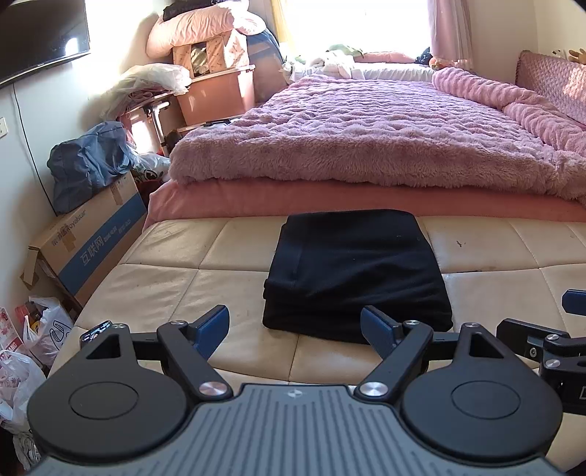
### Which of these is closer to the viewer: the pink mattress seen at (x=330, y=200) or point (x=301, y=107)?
The pink mattress seen at (x=330, y=200).

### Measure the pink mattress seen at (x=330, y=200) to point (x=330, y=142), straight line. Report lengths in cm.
11.9 centimetres.

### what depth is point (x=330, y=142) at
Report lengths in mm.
521 millimetres.

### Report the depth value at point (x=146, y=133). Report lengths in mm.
1427 millimetres.

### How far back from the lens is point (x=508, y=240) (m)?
0.377 metres.

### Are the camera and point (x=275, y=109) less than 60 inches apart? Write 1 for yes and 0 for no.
1

